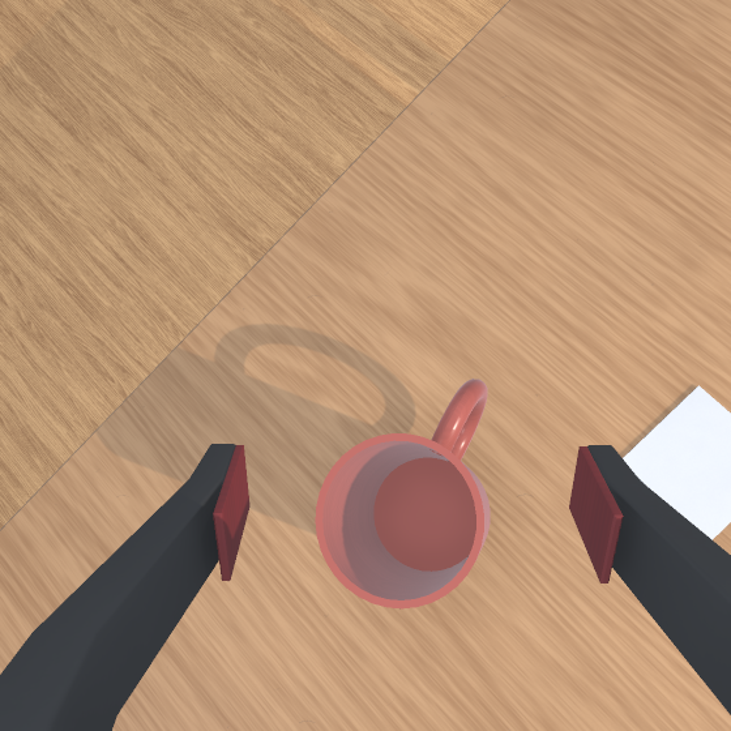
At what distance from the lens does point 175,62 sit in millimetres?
1533

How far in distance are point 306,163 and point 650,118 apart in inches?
43.59

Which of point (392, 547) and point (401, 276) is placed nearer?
point (392, 547)

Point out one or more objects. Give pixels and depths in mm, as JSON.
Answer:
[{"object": "tile", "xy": [689, 461], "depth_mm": 341}, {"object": "mug", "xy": [407, 511], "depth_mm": 363}]

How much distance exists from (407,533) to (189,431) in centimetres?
14.6

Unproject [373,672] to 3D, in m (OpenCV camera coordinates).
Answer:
(0.005, 0.164, 0.354)

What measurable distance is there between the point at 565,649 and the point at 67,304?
4.550 feet

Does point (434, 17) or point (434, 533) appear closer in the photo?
point (434, 533)

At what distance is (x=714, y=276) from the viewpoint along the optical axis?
1.177ft

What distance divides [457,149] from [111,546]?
318 mm

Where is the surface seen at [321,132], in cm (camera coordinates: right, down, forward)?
(-9.4, -49.9, 141.9)

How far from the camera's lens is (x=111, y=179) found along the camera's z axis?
1.505m

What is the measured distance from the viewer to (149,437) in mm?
407

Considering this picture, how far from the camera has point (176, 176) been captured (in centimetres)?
147.1

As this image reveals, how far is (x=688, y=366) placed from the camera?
1.156 feet

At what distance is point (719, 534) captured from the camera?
0.334 metres

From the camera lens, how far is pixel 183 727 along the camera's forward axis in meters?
0.369

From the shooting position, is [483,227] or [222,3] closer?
[483,227]
